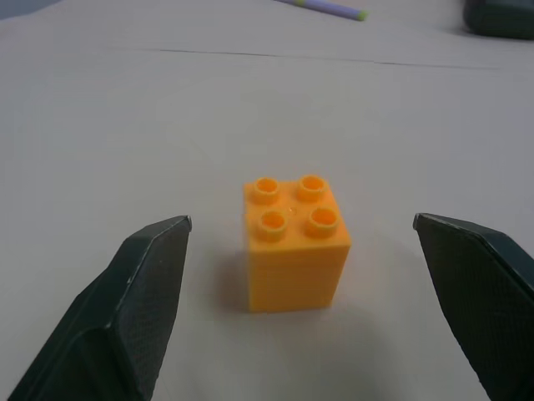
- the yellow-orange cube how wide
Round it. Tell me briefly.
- Side to side, the width of the yellow-orange cube is about 0.03 meters.
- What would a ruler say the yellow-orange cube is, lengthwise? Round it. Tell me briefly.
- The length of the yellow-orange cube is about 0.05 meters.
